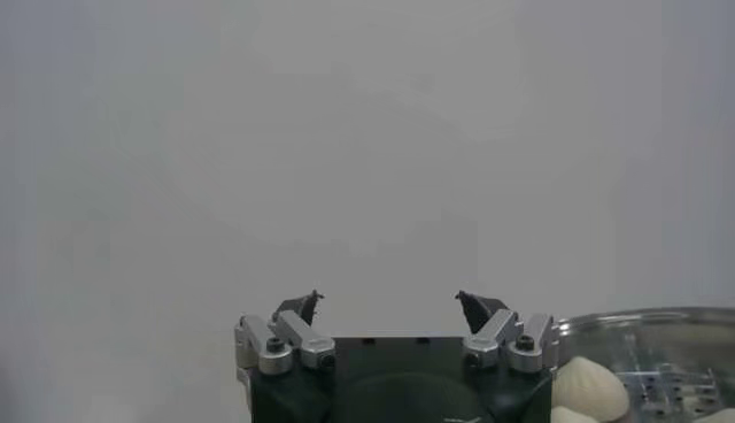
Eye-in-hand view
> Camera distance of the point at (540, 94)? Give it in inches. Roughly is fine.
19
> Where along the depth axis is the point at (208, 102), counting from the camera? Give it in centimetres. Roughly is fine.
47
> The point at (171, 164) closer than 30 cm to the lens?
nope
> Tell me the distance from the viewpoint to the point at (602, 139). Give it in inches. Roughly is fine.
20
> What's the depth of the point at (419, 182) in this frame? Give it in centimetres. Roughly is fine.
50
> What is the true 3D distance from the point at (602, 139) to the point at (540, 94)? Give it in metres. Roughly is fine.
0.11
